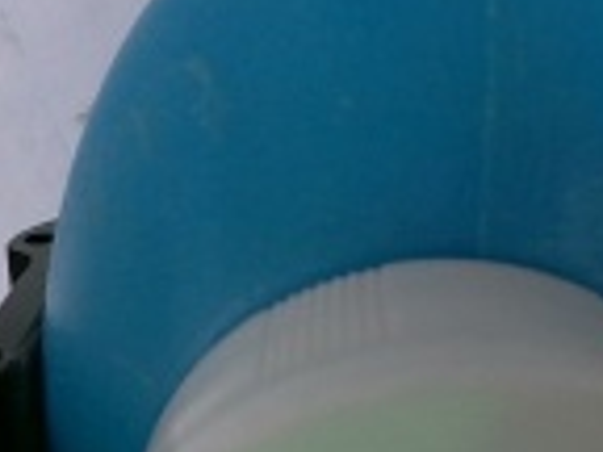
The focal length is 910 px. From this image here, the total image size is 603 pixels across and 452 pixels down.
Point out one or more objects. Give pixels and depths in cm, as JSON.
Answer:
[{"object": "bottle", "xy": [437, 156], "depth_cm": 8.6}]

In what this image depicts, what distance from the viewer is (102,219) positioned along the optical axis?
0.094 metres

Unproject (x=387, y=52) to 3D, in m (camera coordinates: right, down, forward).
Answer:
(0.008, -0.017, 0.088)

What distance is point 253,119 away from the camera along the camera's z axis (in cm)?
8.8

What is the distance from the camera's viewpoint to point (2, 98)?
23.7cm

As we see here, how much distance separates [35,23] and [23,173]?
4.0cm

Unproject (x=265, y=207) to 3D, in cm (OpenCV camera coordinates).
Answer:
(-0.3, -0.2, 8.7)

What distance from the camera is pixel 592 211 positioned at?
0.088m

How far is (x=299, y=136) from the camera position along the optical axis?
3.43 inches

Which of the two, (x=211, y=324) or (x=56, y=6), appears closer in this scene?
(x=211, y=324)

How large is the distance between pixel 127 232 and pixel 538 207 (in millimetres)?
40

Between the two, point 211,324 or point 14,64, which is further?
point 14,64

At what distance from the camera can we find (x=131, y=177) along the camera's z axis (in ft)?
0.303

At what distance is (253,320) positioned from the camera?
8.5cm

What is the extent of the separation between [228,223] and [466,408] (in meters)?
0.034

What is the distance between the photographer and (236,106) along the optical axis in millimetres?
89
